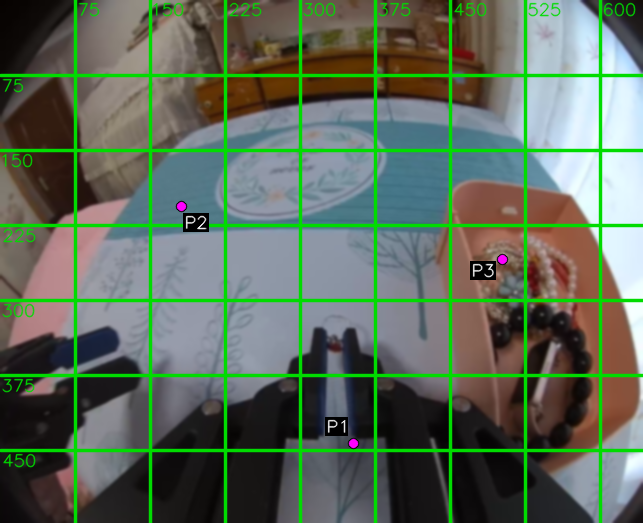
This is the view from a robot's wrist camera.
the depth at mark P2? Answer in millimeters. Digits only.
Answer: 259
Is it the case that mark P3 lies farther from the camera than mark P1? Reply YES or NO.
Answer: YES.
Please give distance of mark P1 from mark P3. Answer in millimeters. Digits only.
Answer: 157
